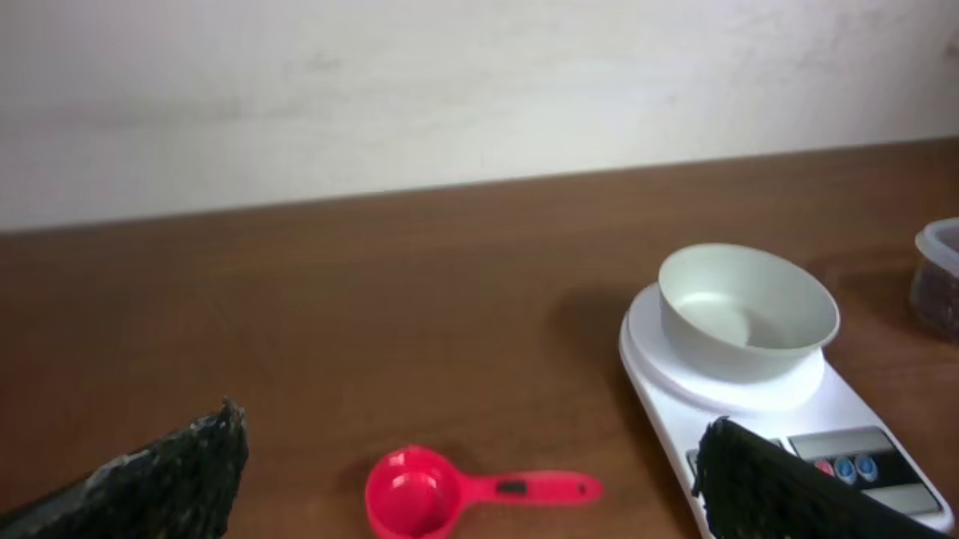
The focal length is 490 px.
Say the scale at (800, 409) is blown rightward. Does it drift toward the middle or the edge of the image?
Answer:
The edge.
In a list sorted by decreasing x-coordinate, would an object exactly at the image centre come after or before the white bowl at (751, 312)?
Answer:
After.
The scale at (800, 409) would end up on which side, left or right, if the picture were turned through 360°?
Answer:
Right.
